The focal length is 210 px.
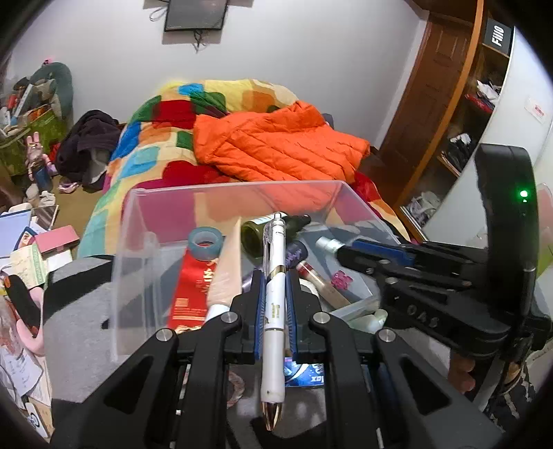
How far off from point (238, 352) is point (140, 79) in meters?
1.721

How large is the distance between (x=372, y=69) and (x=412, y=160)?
1.002 meters

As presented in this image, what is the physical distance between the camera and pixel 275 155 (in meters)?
0.494

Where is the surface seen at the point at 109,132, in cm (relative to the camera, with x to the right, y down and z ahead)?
(-65.6, -35.5, 57.8)

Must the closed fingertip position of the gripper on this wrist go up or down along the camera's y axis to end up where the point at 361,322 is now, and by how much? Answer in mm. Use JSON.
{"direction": "down", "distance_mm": 33}

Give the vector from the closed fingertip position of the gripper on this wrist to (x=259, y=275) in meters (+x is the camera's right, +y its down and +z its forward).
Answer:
(-0.009, -0.007, -0.021)

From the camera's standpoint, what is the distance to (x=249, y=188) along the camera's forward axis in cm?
22.3

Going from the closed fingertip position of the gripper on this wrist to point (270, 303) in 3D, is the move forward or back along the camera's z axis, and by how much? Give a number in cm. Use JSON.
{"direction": "back", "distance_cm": 3.0}

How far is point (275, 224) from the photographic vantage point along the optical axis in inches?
5.71

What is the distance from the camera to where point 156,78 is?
3.507 feet

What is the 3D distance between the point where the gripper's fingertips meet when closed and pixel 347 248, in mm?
68

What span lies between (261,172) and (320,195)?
0.691ft

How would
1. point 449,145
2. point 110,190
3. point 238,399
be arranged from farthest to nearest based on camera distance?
1. point 449,145
2. point 110,190
3. point 238,399

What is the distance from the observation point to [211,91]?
67.1 cm

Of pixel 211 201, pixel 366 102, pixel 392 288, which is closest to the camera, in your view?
pixel 392 288

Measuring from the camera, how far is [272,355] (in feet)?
0.264

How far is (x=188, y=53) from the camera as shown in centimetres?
102.6

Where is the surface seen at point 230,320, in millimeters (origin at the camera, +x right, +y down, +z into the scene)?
(-18, 38, 75)

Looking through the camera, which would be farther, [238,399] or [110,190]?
[110,190]

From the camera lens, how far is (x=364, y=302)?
0.138 meters

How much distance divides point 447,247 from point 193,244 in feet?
0.816

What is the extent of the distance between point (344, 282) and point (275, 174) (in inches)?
12.35

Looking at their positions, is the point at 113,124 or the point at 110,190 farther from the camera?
the point at 113,124

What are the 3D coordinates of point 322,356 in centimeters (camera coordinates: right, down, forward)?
(1.6, 4.8, 6.5)

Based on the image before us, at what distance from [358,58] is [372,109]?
0.626 metres

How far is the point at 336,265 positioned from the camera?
258mm

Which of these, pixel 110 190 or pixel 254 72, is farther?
pixel 254 72
